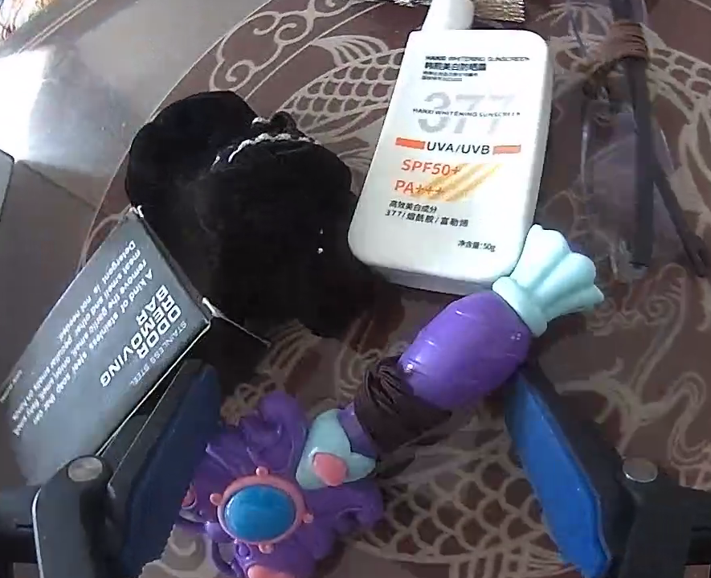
What depth would a depth sensor at the camera report for the spot at (26, 40)? Tell me briefly.
Looks like 36.0 cm.
What depth would a depth sensor at the camera report for the spot at (426, 548)? Tell me briefly.
Looks like 12.1 cm.
What depth would a depth sensor at the camera report for the spot at (618, 251)? Tell me briefly.
Looks like 12.4 cm.
What depth would a depth sensor at the camera report for the spot at (498, 379)? Tell me briefly.
Looks like 10.8 cm.
What depth would a depth sensor at the camera report for the spot at (562, 329)? Tell me briefly.
Looks like 12.5 cm.
